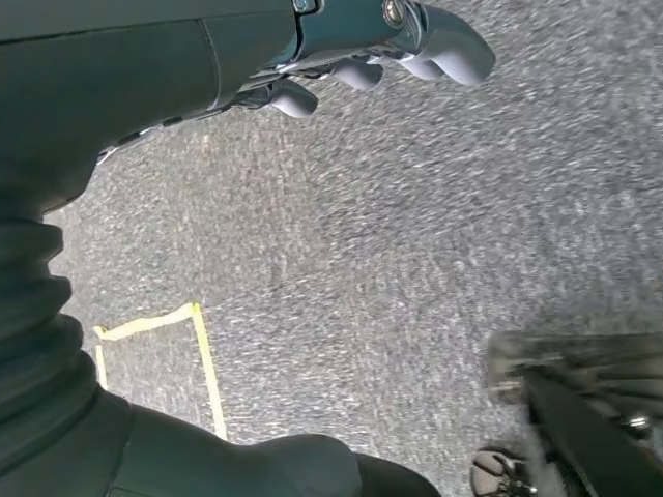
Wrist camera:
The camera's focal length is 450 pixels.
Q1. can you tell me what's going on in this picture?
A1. it's a view past a dark robot arm and hand with light grey fingertips, over a grey floor with some yellow tape, and a shoe and a blurry dark object near the bottom right.

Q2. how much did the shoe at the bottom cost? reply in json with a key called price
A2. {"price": "can't tell from the photo"}

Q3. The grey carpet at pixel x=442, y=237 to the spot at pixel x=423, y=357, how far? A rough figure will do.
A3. ~17 centimetres

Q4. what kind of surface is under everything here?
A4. grey carpeted floor

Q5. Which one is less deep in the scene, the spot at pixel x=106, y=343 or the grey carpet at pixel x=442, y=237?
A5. the grey carpet at pixel x=442, y=237

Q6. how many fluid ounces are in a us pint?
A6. there are 16 us fluid ounces in a us pint.

